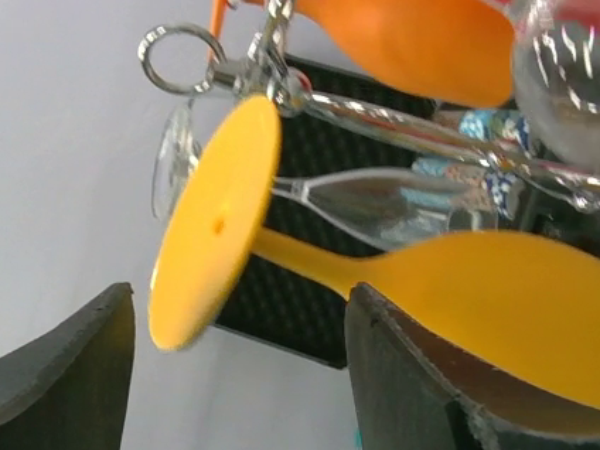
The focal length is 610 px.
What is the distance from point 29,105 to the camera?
2.273 feet

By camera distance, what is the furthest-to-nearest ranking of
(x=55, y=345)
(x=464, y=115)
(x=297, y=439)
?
(x=297, y=439) > (x=464, y=115) > (x=55, y=345)

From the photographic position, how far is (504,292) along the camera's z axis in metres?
0.188

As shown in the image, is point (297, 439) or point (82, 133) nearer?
point (82, 133)

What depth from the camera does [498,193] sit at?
0.530 m

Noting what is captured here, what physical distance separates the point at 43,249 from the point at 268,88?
0.560 m

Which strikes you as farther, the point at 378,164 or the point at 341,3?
the point at 378,164

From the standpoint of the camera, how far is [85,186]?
0.719 metres

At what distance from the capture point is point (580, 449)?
0.047 meters

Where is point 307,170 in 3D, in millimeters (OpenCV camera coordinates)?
(7, -63, 715)

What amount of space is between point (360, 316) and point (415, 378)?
42 mm

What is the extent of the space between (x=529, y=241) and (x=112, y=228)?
0.609m

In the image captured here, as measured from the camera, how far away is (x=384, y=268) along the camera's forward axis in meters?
0.195

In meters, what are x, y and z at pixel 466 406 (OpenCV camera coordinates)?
(0.020, 0.022, 0.077)

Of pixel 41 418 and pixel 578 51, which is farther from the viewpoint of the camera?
pixel 578 51

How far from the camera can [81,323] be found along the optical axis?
0.358 feet

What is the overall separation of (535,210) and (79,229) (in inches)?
19.85

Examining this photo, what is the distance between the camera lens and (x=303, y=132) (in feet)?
2.327

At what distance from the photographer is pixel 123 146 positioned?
72.8cm

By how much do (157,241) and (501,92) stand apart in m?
0.504

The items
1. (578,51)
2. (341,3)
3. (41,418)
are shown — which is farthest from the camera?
(341,3)

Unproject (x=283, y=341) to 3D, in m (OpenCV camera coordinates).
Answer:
(-0.021, 0.139, 0.730)

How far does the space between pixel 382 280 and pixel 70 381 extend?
0.387ft
